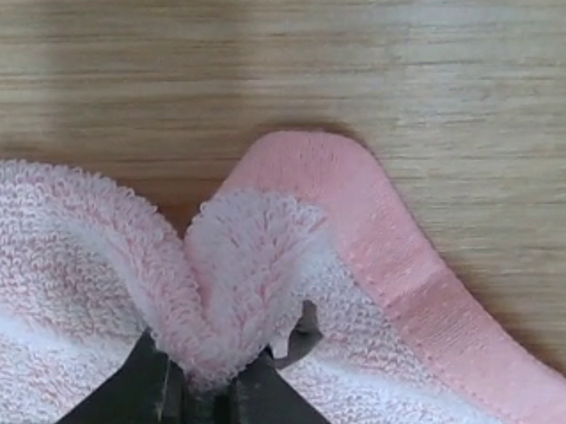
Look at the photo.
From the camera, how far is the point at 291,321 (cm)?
Around 13.6 cm.
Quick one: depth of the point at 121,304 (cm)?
It's roughly 13.6 cm from the lens.
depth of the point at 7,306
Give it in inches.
5.4 in, roughly.
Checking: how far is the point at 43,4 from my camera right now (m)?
Somewhere near 0.118 m.
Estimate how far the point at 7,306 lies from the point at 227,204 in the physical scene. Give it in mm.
I get 50 mm.
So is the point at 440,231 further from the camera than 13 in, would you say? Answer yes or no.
No.
